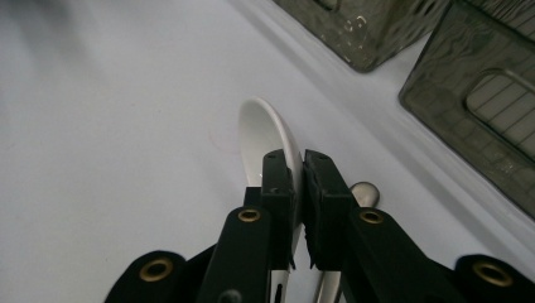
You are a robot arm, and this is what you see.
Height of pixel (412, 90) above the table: 1.7 centimeters
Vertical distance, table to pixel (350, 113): 0.0 centimeters
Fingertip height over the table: 5.5 centimeters
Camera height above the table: 15.9 centimeters
